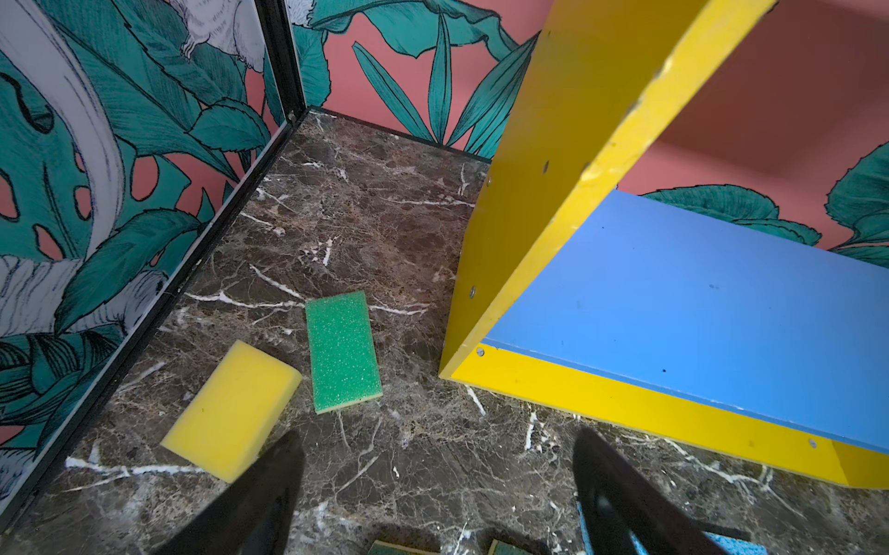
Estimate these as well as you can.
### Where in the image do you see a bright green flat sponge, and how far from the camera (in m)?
(x=343, y=350), 0.341 metres

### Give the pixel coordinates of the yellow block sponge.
(x=230, y=408)

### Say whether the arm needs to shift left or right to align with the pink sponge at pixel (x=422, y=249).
I can't tell, because I don't see any pink sponge.

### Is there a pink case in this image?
Nope.

